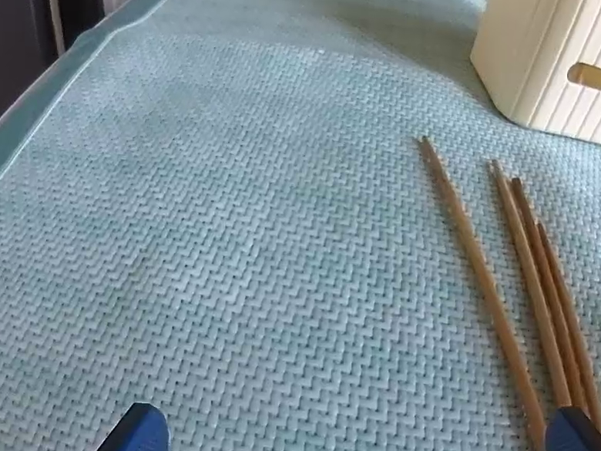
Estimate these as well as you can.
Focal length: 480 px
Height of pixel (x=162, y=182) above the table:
0.00 m
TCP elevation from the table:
0.06 m
